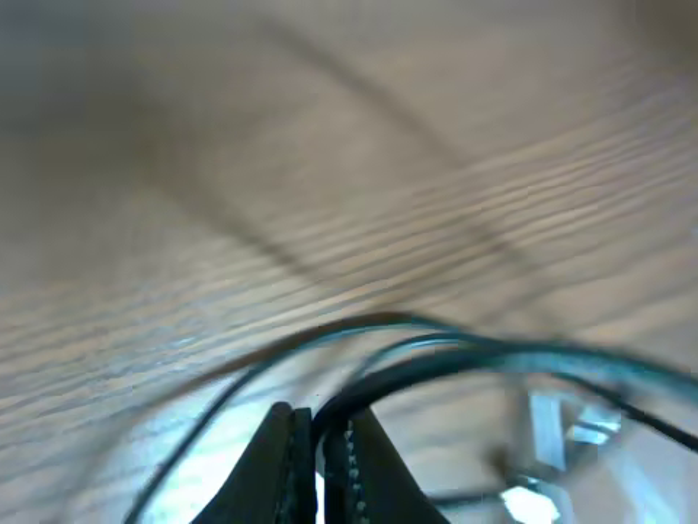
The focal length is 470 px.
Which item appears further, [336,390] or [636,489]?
[636,489]

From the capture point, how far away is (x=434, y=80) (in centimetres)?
23.2

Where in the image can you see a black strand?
(479, 350)

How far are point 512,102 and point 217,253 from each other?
170 mm

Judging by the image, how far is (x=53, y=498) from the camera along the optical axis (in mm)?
170

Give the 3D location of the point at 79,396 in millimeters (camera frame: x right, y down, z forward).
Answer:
(-103, 51, 174)

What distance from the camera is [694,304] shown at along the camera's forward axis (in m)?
0.299

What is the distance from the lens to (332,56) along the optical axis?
0.213 m

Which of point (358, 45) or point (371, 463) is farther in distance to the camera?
point (358, 45)

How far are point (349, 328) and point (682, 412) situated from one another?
0.226 meters

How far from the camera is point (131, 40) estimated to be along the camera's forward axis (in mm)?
181

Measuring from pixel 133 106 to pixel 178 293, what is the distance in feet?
0.249

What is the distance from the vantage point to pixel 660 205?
289 millimetres

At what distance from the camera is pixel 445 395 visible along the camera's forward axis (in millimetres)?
233

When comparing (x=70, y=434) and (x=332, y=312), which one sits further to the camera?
(x=332, y=312)

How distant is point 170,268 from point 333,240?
0.232 feet

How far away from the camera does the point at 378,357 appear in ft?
0.722

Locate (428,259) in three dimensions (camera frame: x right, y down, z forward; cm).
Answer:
(3.8, -0.1, 23.0)
